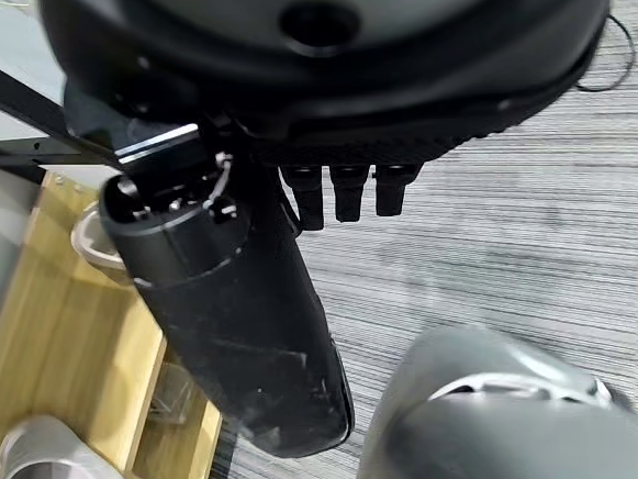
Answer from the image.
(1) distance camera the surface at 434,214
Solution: 66.7 centimeters
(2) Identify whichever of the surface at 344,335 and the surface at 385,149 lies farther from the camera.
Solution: The surface at 344,335
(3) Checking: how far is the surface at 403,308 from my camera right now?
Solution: 63.3 centimeters
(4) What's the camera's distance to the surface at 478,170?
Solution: 66.3 centimeters
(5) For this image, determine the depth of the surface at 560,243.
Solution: 58.0 centimeters
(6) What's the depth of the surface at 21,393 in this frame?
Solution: 45.7 centimeters
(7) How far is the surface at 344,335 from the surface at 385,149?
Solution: 62.6 centimeters
